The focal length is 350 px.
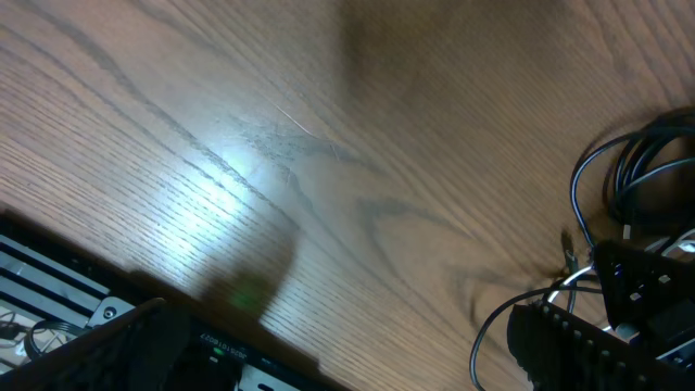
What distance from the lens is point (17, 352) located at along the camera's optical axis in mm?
288

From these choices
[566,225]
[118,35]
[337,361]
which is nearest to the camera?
[118,35]

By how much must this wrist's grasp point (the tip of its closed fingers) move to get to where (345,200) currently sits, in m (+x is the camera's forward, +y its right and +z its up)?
(0.203, -0.003, 0.030)

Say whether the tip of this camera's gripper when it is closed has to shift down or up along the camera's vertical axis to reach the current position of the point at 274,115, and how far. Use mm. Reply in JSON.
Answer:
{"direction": "up", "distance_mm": 96}

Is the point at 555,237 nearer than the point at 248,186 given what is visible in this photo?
No

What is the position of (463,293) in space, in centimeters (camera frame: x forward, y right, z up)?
(33.7, 10.8, -9.3)

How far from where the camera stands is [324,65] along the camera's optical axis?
0.265 metres

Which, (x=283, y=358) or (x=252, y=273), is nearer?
(x=252, y=273)

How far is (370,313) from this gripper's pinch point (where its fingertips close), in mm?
252

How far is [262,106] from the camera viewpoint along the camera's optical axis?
270 mm

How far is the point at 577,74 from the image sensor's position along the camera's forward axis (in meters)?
0.284

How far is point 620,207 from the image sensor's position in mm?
320

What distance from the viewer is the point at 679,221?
1.079ft

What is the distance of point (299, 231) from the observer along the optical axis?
30.3cm

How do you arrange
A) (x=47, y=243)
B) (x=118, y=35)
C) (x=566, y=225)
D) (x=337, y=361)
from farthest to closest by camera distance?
(x=337, y=361)
(x=566, y=225)
(x=47, y=243)
(x=118, y=35)

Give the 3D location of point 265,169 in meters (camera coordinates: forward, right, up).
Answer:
(0.285, -0.068, 0.021)

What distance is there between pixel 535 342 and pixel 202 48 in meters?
0.269

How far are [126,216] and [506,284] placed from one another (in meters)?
0.344

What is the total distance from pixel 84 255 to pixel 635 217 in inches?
19.27

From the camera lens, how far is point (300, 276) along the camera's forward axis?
12.45 inches

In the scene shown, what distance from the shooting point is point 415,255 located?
32.0 centimetres

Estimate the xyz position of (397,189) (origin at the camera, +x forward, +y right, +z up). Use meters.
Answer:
(0.300, 0.040, 0.006)

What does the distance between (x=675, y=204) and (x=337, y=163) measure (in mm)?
321

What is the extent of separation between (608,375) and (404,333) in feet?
0.986

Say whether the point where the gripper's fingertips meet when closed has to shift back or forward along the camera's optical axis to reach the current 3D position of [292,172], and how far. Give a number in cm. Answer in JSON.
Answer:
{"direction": "forward", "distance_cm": 19.2}

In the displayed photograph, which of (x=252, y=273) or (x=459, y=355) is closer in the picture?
(x=252, y=273)
